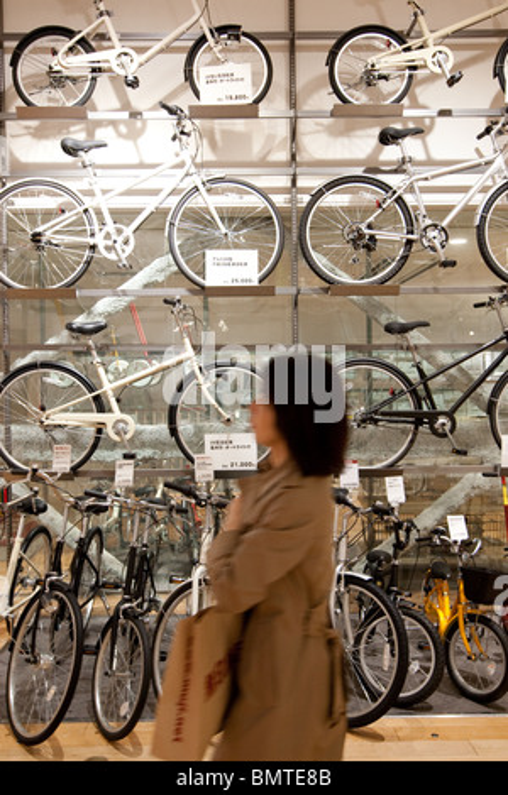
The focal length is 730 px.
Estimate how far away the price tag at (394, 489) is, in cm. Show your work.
Edges: (393, 476), (396, 506)
Actual size ~ 16.9 cm
Apparent size = sqrt((396 - 393)**2 + (506 - 476)**2) = 30 px
Distance = focal length * actual size / apparent size = 730 * 16.9 / 30 = 411.2 cm
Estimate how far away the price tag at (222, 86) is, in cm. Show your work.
Edges: (198, 83), (252, 83)
Actual size ~ 30.1 cm
Apparent size = 252 - 198 = 54 px
Distance = focal length * actual size / apparent size = 730 * 30.1 / 54 = 406.9 cm
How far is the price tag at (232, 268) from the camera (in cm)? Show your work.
Edges: (204, 268), (259, 268)
Actual size ~ 30.2 cm
Apparent size = 259 - 204 = 55 px
Distance = focal length * actual size / apparent size = 730 * 30.2 / 55 = 400.8 cm
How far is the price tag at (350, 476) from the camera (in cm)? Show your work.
Edges: (350, 460), (349, 490)
Actual size ~ 16.1 cm
Apparent size = sqrt((350 - 349)**2 + (490 - 460)**2) = 30 px
Distance = focal length * actual size / apparent size = 730 * 16.1 / 30 = 391.8 cm
